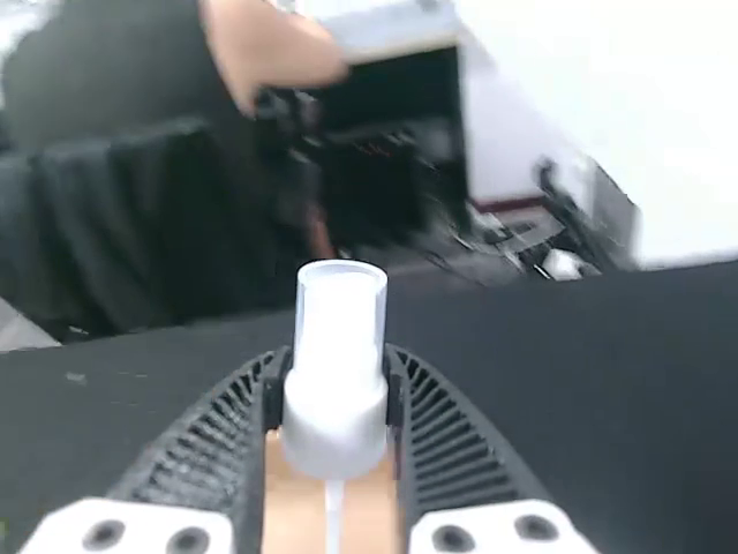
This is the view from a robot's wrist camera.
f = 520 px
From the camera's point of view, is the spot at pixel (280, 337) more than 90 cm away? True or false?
False.
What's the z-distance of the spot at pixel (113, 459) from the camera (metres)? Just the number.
0.44
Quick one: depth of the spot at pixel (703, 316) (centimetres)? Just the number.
40
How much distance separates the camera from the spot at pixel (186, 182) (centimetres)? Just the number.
71
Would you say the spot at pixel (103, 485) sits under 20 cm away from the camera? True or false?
False.
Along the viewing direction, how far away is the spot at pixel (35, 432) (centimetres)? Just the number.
49
